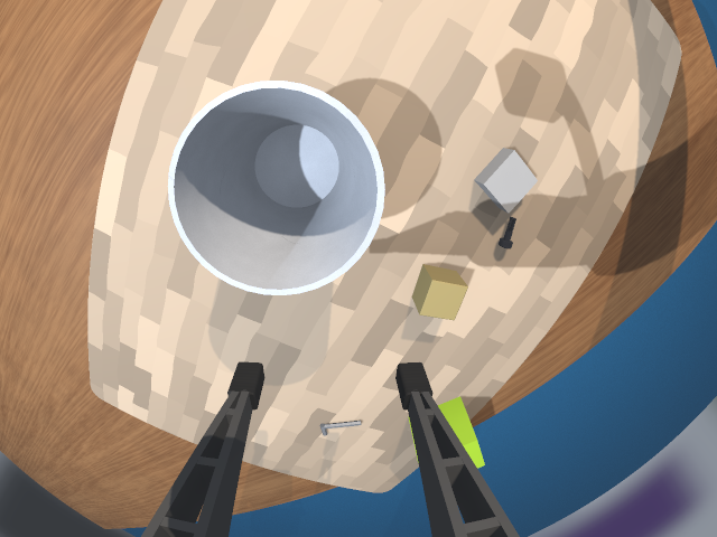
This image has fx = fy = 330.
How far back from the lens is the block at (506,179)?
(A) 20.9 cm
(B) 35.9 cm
(A)
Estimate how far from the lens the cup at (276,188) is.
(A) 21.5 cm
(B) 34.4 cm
(A)
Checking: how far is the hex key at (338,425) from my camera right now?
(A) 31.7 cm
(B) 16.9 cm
(A)
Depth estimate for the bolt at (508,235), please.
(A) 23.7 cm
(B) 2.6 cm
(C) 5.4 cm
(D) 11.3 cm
(A)
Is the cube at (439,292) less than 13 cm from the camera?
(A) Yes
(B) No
(B)
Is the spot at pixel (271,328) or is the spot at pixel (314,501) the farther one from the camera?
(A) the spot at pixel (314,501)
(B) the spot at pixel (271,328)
(A)
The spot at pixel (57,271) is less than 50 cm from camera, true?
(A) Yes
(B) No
(A)
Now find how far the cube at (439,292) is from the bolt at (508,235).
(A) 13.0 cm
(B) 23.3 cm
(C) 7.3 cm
(C)
